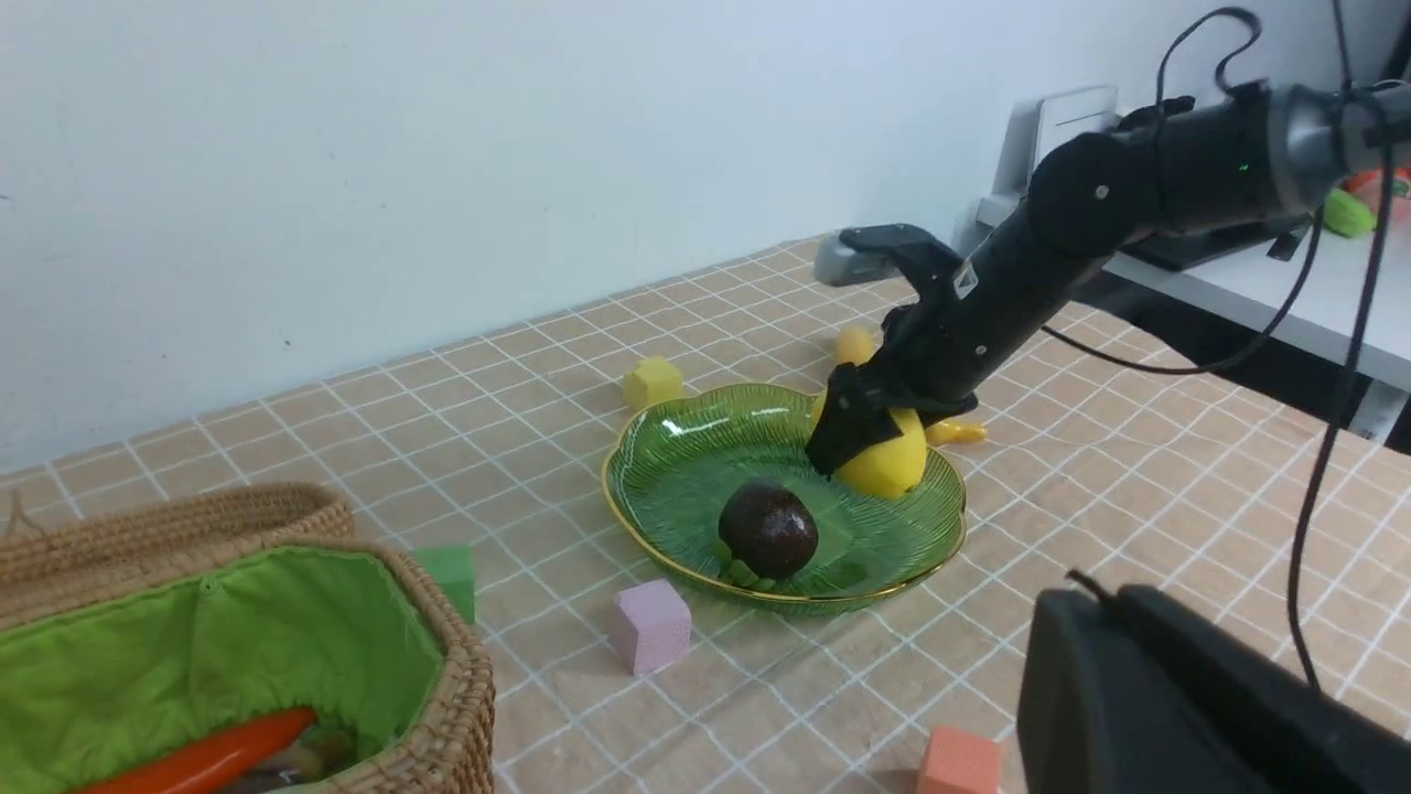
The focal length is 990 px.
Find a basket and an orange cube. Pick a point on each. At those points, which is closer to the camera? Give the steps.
Basket: at (85, 588), depth ≈ 42.7 cm
Orange cube: at (962, 757), depth ≈ 50.6 cm
Comparison: 42.7 < 50.6
Closer to the camera: basket
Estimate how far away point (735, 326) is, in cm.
99.4
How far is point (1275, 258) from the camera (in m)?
1.33
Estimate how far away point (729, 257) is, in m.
1.12
